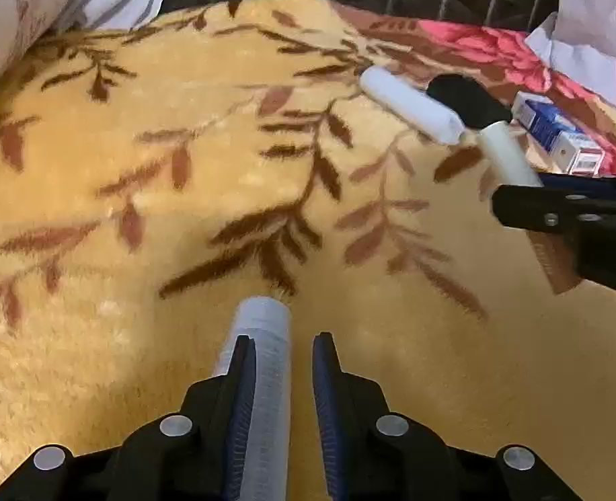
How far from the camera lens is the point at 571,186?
0.15m

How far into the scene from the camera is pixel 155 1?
48.6cm

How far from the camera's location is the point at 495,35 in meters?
0.59

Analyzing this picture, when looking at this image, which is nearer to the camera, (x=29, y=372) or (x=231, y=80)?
(x=29, y=372)

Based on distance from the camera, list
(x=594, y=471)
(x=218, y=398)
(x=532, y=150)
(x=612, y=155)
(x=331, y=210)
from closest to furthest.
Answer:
(x=218, y=398)
(x=594, y=471)
(x=331, y=210)
(x=532, y=150)
(x=612, y=155)

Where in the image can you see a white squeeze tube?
[251, 458]

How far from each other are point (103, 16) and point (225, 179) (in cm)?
39.5

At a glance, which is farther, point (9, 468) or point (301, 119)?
point (301, 119)

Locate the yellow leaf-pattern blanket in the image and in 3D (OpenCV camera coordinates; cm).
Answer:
[122,189], at (-11.9, -3.9, 24.5)

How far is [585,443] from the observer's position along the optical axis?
0.454 feet

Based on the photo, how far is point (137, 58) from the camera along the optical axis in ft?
1.28

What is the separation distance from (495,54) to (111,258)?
2.059ft

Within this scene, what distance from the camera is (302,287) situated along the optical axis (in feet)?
0.67

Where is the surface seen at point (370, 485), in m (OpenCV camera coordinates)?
(0.011, 0.041, 0.064)

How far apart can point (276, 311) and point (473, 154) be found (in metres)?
0.26

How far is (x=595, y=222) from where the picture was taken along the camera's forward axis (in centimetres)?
10.1

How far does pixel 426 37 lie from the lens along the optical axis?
55.7cm

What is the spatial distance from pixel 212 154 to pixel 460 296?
0.19 meters

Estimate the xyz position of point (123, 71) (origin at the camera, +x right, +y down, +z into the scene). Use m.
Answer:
(-0.189, -0.186, 0.369)
